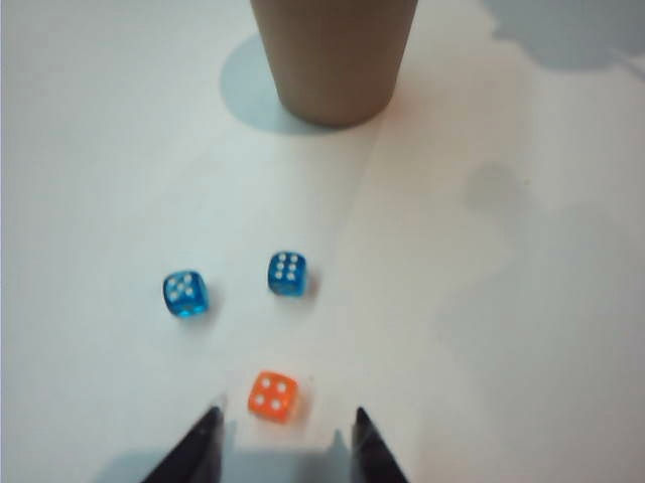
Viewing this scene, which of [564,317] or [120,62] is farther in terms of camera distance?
[120,62]

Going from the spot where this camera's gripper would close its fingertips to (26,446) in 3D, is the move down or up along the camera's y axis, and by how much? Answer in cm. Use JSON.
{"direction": "down", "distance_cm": 2.3}

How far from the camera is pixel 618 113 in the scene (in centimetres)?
19.9

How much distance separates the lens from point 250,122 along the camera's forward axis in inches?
7.85

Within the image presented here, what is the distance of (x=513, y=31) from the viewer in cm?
22.6

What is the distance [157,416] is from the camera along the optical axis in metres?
0.140

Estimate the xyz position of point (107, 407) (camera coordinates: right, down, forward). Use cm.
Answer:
(-6.9, 5.1, 14.2)

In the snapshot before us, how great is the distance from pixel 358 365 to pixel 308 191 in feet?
0.233

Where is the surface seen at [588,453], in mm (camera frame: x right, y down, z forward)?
(75, 62, 134)

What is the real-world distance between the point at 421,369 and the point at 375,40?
0.370 ft

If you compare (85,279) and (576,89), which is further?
(576,89)

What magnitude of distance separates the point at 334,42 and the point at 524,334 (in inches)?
4.58

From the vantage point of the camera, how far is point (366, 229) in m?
0.172

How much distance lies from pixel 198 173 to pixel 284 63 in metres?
0.055

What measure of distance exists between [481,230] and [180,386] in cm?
11.8

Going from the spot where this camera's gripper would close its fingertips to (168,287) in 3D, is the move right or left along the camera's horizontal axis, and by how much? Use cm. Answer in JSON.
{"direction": "left", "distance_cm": 4.3}

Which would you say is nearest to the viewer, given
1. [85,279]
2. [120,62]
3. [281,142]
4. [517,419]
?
[517,419]

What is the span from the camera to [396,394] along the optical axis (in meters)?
0.142

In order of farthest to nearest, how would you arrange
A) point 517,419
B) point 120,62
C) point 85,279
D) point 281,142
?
point 120,62 > point 281,142 > point 85,279 > point 517,419

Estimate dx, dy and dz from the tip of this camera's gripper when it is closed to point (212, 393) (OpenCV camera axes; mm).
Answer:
(-28, 9, 48)

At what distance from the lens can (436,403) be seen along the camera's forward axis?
141mm

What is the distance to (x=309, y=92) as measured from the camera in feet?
0.586

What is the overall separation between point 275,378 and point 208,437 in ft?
0.165

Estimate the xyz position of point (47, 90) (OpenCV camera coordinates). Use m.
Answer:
(-0.130, -0.070, 0.211)

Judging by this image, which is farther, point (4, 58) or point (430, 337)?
point (4, 58)

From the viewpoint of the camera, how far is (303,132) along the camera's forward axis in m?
0.196

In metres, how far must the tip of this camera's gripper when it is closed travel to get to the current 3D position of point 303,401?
0.048
